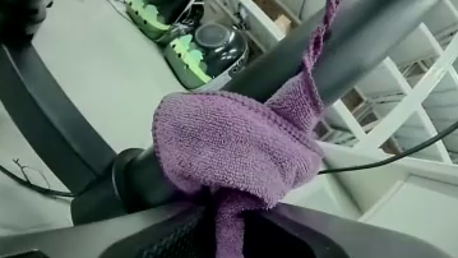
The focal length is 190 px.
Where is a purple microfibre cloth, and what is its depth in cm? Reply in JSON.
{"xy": [244, 150], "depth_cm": 8.7}
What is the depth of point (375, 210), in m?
0.256
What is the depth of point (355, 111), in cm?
149.6
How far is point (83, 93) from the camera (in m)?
0.307
